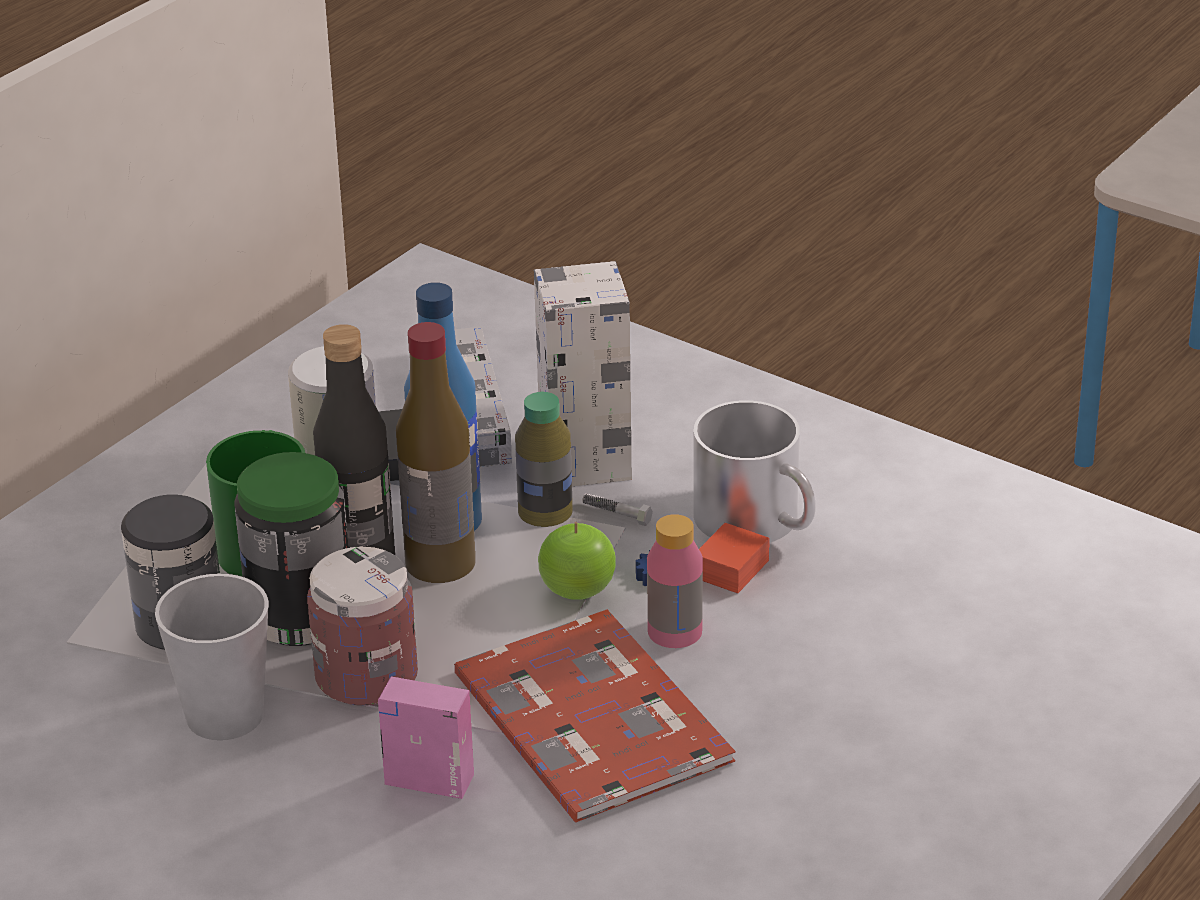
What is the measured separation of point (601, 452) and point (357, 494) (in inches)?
10.03

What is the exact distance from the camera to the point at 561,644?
7.432ft

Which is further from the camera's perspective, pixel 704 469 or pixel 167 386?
pixel 167 386

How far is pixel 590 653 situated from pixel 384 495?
22.2 cm

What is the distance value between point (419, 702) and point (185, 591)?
0.225 m

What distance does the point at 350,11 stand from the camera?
17.450 ft

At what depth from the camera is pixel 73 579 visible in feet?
7.771

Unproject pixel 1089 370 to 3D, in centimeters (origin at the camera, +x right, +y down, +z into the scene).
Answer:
(69.2, -11.2, 394.7)

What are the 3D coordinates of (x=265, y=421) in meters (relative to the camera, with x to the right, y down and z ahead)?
(-0.307, -0.026, 2.561)

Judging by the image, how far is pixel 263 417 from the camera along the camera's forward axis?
2.566 metres

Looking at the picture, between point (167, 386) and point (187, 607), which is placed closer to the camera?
point (187, 607)

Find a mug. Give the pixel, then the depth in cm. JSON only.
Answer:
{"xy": [749, 470], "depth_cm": 234.6}

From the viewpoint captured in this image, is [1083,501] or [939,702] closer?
[939,702]

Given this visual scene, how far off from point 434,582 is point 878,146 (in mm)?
2645

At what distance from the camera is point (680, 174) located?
477.3 cm

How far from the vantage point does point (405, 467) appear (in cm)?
229.7

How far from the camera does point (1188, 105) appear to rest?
156.32 inches

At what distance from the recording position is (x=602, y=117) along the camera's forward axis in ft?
16.235
